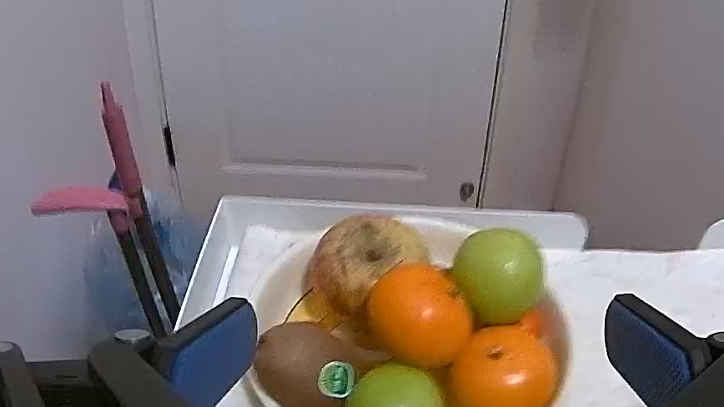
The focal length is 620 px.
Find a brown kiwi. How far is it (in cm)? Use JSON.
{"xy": [297, 369], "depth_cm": 30.5}
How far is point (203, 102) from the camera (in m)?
1.376
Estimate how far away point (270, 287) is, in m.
0.388
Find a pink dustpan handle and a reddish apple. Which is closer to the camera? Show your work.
Pink dustpan handle: at (118, 161), depth ≈ 52.8 cm
Reddish apple: at (360, 258), depth ≈ 37.1 cm
Compare the depths: 37.1 < 52.8
Answer: reddish apple
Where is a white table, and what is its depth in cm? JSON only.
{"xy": [213, 244], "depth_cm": 42.3}
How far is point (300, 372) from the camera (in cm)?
30.5
